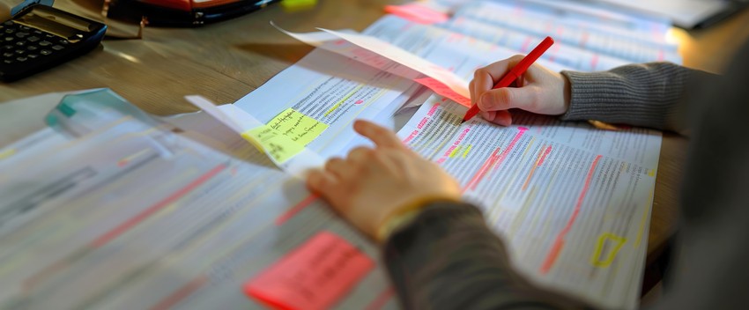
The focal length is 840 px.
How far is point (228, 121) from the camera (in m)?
0.823
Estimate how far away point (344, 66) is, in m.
0.982
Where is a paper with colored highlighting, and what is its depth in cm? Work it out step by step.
Position in the image: (407, 60)
Edge pixels: (319, 28), (467, 86)
Apparent size = √((467 - 319)² + (86 - 28)²) = 159 px
Physical size ≈ 18.9 cm
Distance = focal length · physical size / apparent size = 840 · 18.9 / 159 = 99.8 cm
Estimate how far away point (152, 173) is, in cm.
74.9
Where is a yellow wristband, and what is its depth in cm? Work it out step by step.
Position in the image: (405, 216)
Edge pixels: (377, 232), (451, 197)
Apparent size = √((451 - 377)² + (232 - 197)²) = 82 px
Physical size ≈ 6.8 cm
Distance = focal length · physical size / apparent size = 840 · 6.8 / 82 = 69.7 cm
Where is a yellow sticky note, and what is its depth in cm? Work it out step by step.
Position in the image: (273, 143)
Edge pixels: (245, 131), (297, 153)
Apparent size = √((297 - 245)² + (153 - 131)²) = 56 px
Physical size ≈ 5.5 cm
Distance = focal length · physical size / apparent size = 840 · 5.5 / 56 = 82.5 cm
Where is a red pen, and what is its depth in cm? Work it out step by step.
Position in the image: (515, 72)
Edge pixels: (461, 122), (552, 39)
Apparent size = √((552 - 461)² + (122 - 39)²) = 123 px
Physical size ≈ 13.6 cm
Distance = focal length · physical size / apparent size = 840 · 13.6 / 123 = 92.9 cm
